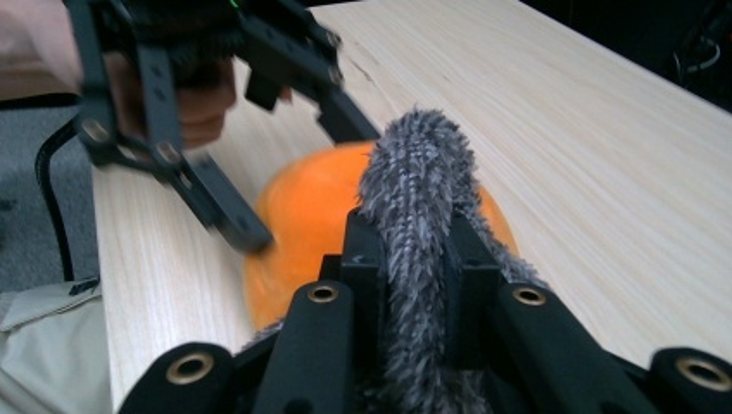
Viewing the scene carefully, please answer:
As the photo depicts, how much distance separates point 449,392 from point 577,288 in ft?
0.69

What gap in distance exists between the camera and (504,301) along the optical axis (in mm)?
65

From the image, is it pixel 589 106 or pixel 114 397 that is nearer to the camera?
pixel 114 397

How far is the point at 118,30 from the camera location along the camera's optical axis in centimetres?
14.5

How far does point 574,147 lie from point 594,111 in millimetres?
79

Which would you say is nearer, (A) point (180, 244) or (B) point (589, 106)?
(A) point (180, 244)

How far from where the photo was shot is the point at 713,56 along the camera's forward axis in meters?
1.39

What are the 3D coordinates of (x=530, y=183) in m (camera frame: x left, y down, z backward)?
(-0.135, -0.019, -0.307)

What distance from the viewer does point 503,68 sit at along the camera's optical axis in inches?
17.15

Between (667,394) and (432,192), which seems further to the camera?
(432,192)

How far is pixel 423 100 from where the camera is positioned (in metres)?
0.38

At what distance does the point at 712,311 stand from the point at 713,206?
0.11m

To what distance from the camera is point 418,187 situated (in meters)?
0.09

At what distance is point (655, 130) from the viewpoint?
373 millimetres

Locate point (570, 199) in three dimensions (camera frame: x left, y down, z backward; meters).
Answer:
(-0.163, -0.006, -0.298)

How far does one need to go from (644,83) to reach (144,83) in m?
0.52

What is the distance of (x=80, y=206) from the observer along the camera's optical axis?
1.09m
